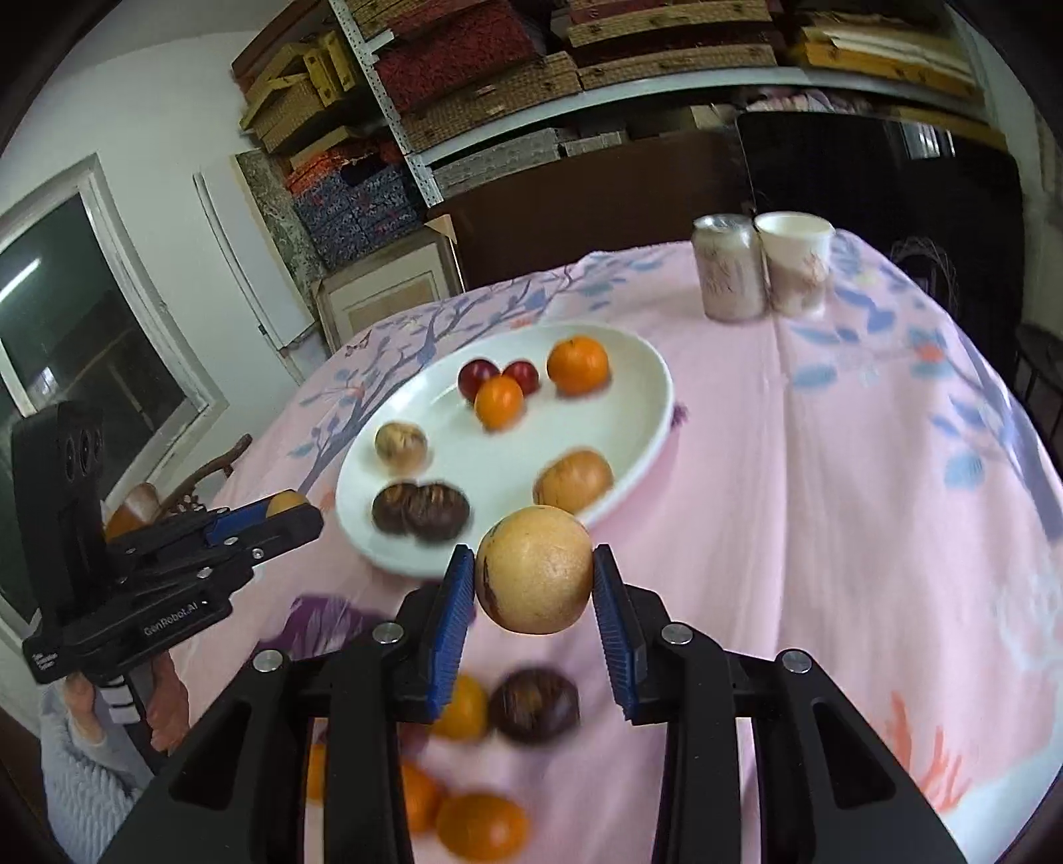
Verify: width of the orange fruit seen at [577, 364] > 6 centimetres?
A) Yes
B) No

B

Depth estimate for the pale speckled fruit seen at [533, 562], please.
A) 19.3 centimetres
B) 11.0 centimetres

B

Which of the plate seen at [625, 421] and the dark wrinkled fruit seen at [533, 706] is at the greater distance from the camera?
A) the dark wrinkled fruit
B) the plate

B

